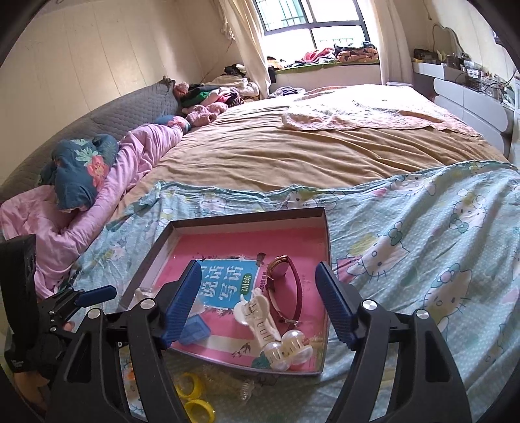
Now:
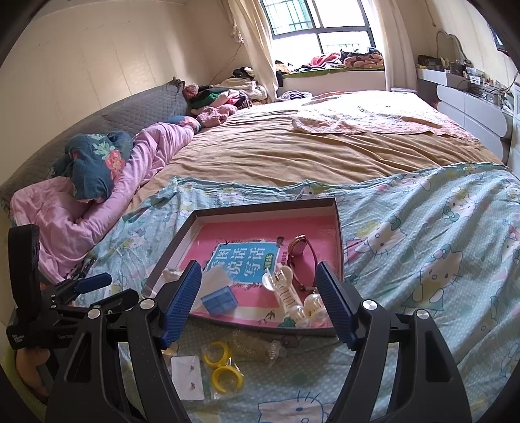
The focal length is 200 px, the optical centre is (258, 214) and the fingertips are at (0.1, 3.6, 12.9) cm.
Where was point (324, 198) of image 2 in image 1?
[313, 208]
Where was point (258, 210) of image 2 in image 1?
[239, 221]
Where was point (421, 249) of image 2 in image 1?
[425, 268]
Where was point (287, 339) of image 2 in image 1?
[263, 376]
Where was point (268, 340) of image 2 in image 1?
[241, 378]
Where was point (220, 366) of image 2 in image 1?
[191, 400]
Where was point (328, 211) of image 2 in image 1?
[316, 222]
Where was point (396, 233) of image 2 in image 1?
[397, 249]
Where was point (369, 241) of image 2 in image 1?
[364, 260]
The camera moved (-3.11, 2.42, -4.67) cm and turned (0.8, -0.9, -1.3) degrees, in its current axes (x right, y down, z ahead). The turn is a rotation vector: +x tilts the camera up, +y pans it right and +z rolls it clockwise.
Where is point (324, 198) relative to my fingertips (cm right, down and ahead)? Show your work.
Same point in image 1: (313, 208)
Lens distortion: small
With the camera's turn undone = (313, 208) rotated by (-0.8, 0.9, 1.3) degrees = (316, 212)
Disparity in y = 212 - 198 = 14 px
Pixels from centre = 212 - 214 = -2 px
Depth = (focal length * move down - pixels from centre * move ahead) / disparity = (200 * 2.42 - (-2) * (-4.67)) / 14 = (484 - 9.34) / 14 = 474.66 / 14 = 33.9 cm
Right of the camera ~ 11.8 cm
Down from the camera ~ -2.7 cm
From the fingertips = (right, down, depth) - fingertips = (11.8, -2.7, 33.9) - (0.1, 3.6, 12.9) = (11.7, -6.3, 21.0) cm
Between the fingers? no
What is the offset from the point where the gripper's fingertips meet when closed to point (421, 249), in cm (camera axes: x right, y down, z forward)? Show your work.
Same point in image 1: (425, 268)
Lens distortion: too large to triangulate
Depth ~ 22.1 cm
Right of the camera ~ 24.4 cm
Down from the camera ~ 5.2 cm
From the fingertips = (right, down, depth) - fingertips = (24.4, 5.2, 22.1) - (0.1, 3.6, 12.9) = (24.3, 1.6, 9.2) cm
Between the fingers? no
